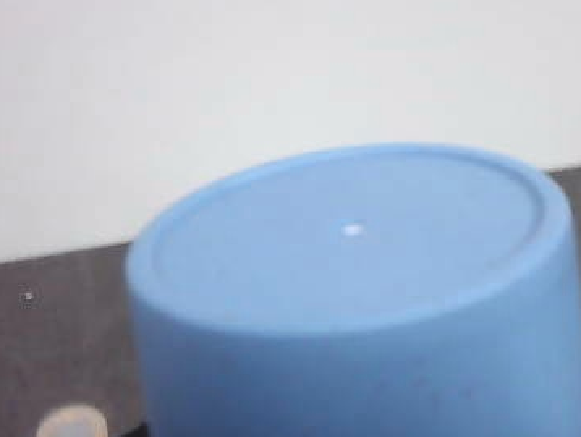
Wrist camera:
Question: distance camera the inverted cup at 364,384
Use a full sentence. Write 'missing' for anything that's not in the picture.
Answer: The inverted cup at 364,384 is at a depth of 7.4 centimeters.

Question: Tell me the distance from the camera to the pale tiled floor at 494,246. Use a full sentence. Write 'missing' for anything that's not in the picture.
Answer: missing

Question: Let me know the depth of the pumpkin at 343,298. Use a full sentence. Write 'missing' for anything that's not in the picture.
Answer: missing

